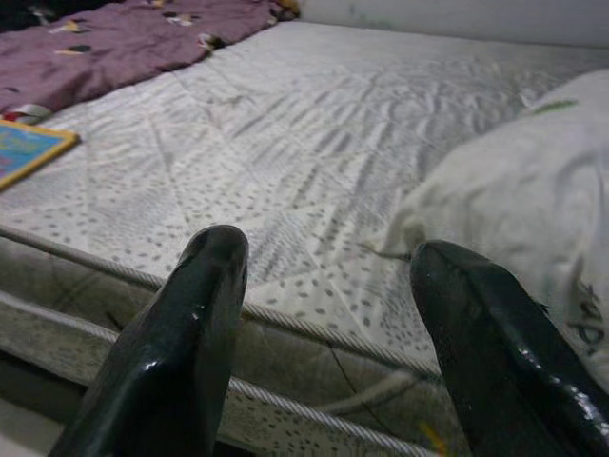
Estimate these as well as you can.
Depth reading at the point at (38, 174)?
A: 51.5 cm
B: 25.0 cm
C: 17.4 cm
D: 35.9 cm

A

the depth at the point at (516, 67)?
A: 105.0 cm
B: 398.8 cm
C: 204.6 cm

A

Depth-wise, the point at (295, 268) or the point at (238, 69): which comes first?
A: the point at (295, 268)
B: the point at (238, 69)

A

